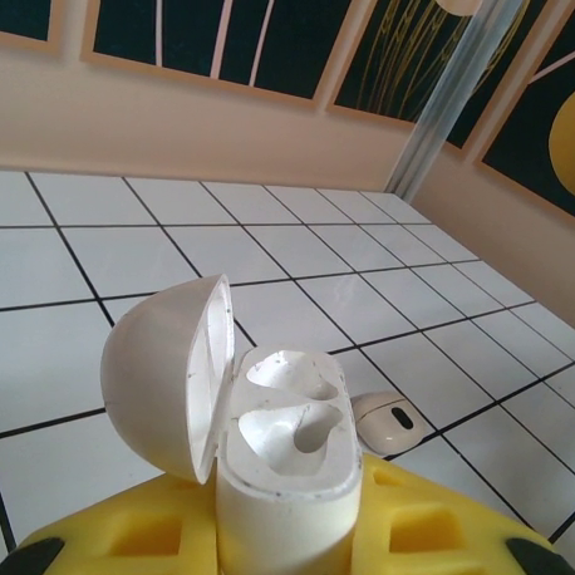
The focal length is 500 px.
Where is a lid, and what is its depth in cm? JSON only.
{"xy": [168, 352], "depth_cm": 6.5}
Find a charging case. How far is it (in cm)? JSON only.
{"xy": [269, 417], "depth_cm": 7.6}
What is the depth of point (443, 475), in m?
0.353
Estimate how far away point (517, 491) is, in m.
0.368
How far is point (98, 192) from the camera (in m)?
0.498
